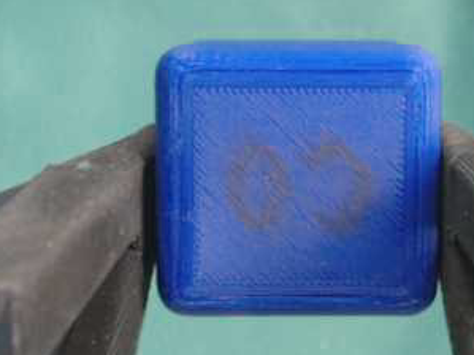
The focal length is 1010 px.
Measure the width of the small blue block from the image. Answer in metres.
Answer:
~0.039 m
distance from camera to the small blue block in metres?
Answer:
~0.140 m
